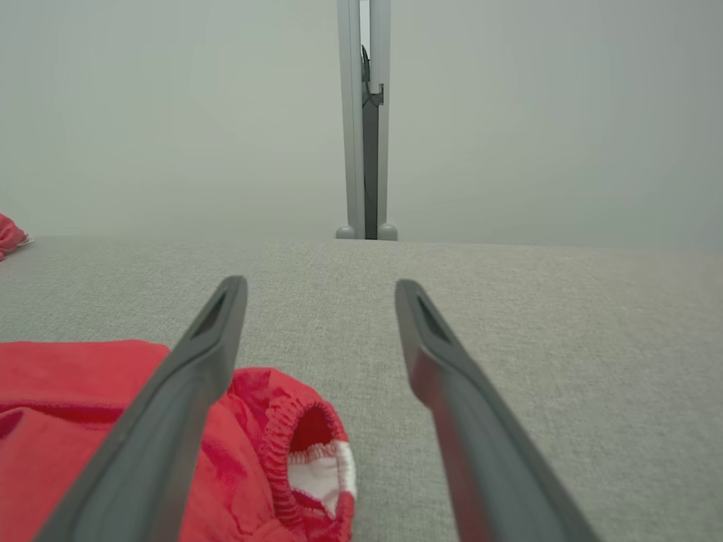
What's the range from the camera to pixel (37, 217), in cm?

80.2 cm

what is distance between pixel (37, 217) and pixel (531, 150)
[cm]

105.3 cm

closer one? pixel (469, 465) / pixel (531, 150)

pixel (469, 465)

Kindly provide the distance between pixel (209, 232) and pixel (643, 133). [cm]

80.2 cm

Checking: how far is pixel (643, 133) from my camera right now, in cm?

63.2 cm

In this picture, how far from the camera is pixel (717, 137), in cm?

62.1 cm

